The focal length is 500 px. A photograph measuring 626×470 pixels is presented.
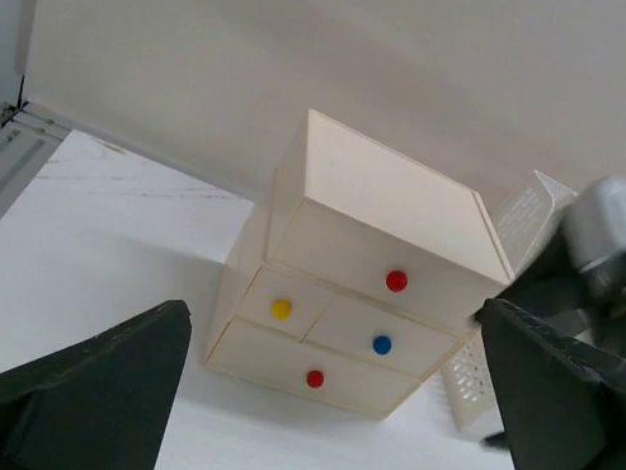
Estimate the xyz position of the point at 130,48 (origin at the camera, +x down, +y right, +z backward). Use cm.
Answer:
(-24.4, -24.0, -68.1)

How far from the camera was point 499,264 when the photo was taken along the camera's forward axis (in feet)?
1.545

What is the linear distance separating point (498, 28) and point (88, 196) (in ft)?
1.862

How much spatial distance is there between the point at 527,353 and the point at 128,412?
0.091m

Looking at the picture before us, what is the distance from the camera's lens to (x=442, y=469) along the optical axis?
0.565 metres

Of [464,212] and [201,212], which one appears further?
[201,212]

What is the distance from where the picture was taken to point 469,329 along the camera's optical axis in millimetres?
483

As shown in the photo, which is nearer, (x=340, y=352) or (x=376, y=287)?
(x=376, y=287)

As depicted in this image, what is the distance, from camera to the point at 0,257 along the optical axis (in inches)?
20.12

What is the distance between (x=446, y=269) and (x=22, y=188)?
1.610 feet

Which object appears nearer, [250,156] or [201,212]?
[201,212]

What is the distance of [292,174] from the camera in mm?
462

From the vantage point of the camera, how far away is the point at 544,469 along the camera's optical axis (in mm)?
98

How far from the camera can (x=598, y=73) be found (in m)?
0.682

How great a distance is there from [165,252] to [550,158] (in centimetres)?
59.0

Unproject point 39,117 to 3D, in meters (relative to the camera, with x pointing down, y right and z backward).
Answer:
(-0.163, -0.379, -0.726)

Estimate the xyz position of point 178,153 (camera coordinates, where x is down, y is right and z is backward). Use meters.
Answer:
(-0.122, -0.201, -0.770)

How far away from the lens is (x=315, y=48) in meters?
0.673

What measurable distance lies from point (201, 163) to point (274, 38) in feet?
0.725

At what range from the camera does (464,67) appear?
683 millimetres

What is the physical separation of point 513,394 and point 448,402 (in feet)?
1.932

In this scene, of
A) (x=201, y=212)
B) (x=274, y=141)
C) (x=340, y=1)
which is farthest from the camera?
(x=274, y=141)

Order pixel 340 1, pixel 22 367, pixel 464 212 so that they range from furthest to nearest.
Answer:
1. pixel 340 1
2. pixel 464 212
3. pixel 22 367
